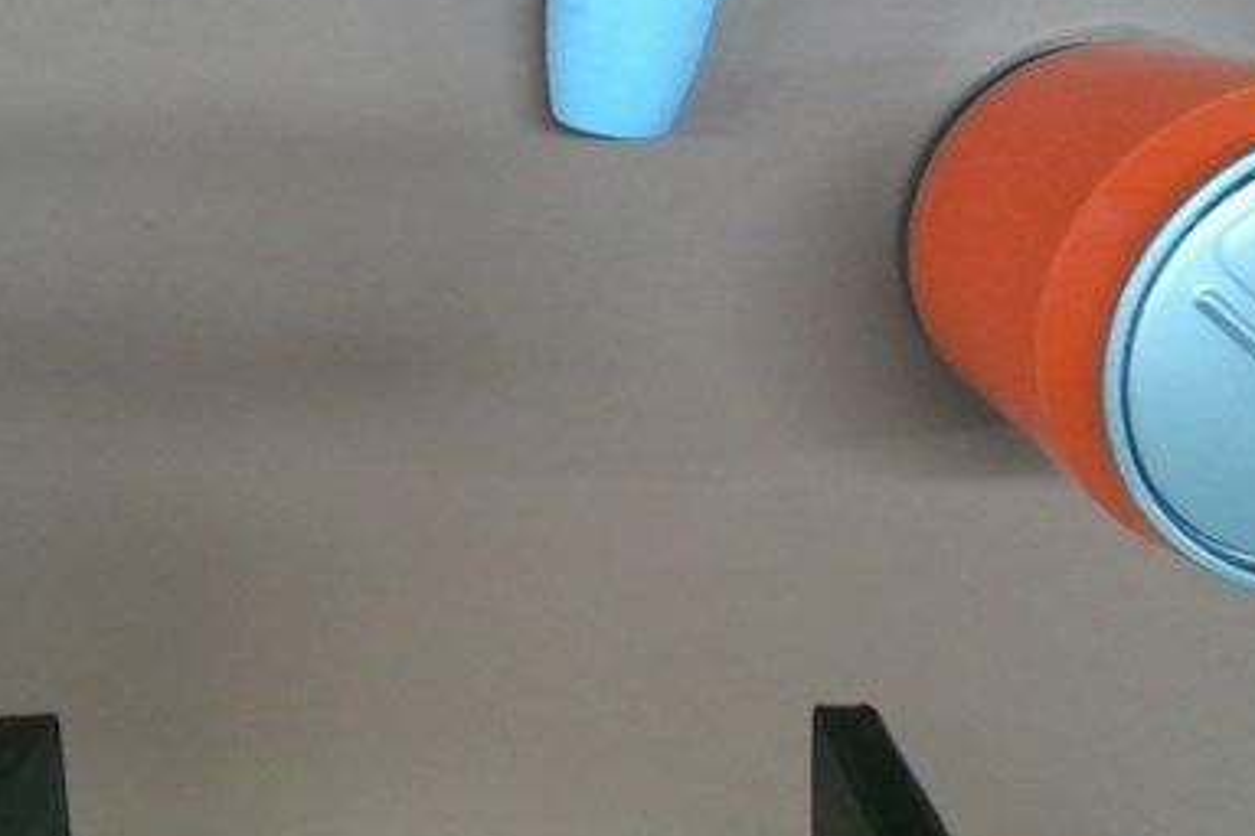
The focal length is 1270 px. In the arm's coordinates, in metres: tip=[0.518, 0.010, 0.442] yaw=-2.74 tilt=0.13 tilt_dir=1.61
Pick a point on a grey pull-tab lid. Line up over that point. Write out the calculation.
Grey pull-tab lid: pixel (1233, 315)
Spot straight below the gripper: (534, 172)
Gap right in the image ≈ 0.229 m
Gap up in the image ≈ -0.014 m
Image right, in the arm's axes = (cos(yaw), sin(yaw)) = (cos(-2.74), sin(-2.74)) = (-0.920, -0.391)
Image up, in the arm's axes = (-sin(yaw), cos(yaw)) = (0.391, -0.920)
Move = gap right × image right + gap up × image up = 0.229 × (-0.920, -0.391) + (-0.014) × (0.391, -0.920) = (-0.216, -0.077) m
Target = tip + move = (0.518, 0.010) + (-0.216, -0.077) = (0.302, -0.067) m
Length of the move = √((-0.216)² + (-0.077)²) = 0.229 m
Lined up before moving (within 0.02 m)? 0.229 ≥ 0.02, so no
